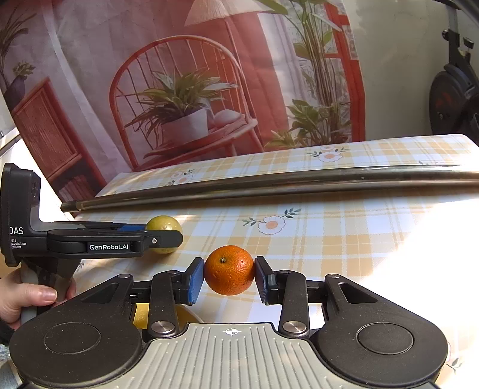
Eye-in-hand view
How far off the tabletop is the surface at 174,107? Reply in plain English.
Its height is 0.104 metres.
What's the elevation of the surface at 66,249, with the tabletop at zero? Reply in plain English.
It's 0.114 metres up.
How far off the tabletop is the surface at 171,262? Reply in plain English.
Its height is 0.000 metres.
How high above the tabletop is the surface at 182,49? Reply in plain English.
Its height is 0.263 metres.
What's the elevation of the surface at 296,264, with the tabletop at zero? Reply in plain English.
Its height is 0.000 metres.
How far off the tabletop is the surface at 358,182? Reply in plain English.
It's 0.018 metres up.
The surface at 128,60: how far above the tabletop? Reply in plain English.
It's 0.300 metres up.
